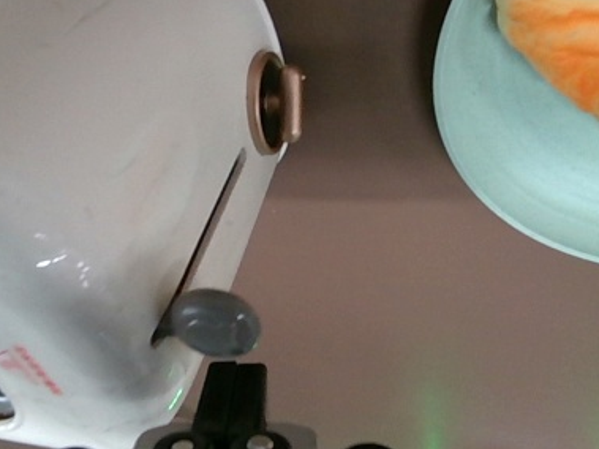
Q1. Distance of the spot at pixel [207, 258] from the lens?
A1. about 0.184 metres

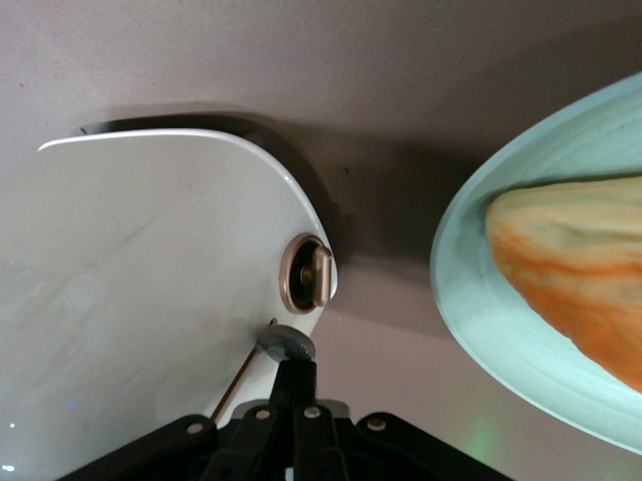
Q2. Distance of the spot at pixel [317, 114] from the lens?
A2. about 0.171 metres

